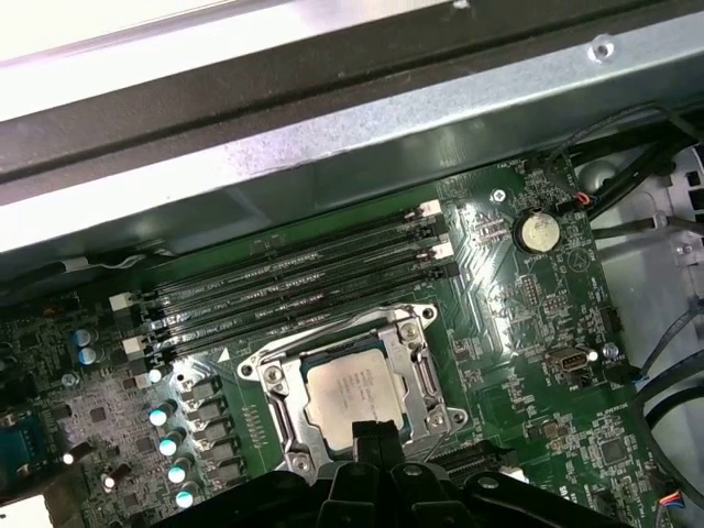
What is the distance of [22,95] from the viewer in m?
0.226

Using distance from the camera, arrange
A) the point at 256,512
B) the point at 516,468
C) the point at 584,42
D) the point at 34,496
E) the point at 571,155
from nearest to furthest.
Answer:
1. the point at 584,42
2. the point at 256,512
3. the point at 34,496
4. the point at 516,468
5. the point at 571,155

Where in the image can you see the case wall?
(330,143)

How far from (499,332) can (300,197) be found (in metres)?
0.129

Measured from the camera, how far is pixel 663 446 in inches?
9.38

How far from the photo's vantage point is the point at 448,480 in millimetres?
110

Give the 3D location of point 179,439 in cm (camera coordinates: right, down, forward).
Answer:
(-8.2, 8.3, 21.1)

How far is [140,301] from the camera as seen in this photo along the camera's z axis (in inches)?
7.89

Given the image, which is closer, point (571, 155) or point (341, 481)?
point (341, 481)

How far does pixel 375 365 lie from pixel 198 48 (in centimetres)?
19.2

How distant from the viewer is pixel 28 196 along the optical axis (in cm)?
6.5

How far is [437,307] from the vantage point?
22.1 centimetres

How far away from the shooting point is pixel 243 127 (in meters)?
0.067

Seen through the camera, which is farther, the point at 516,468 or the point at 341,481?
the point at 516,468

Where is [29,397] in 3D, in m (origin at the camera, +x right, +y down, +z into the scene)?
(-0.152, 0.061, 0.204)

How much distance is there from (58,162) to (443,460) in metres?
0.210

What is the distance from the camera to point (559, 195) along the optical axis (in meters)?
0.225

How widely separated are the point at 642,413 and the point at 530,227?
0.109m
